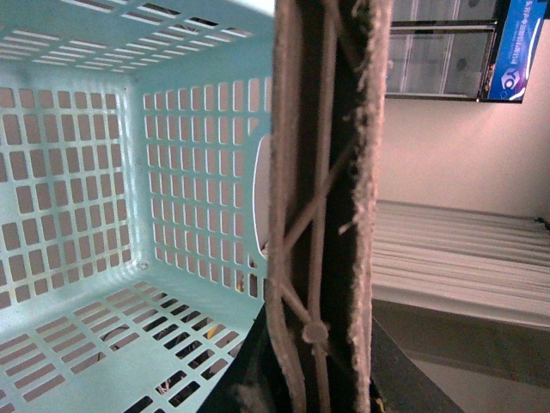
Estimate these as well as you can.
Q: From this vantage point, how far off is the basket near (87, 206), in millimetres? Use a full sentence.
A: Looking through the camera, the basket near (87, 206) is about 330 mm away.
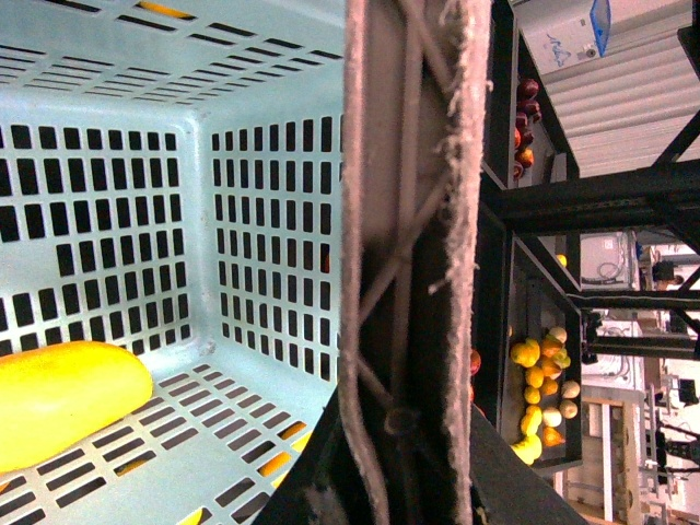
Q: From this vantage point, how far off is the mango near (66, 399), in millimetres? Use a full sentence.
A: Looking through the camera, the mango near (66, 399) is about 251 mm away.
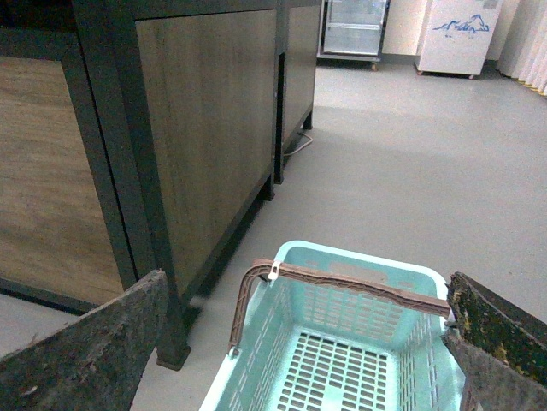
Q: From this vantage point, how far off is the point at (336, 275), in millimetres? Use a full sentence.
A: Looking through the camera, the point at (336, 275) is about 394 mm away.
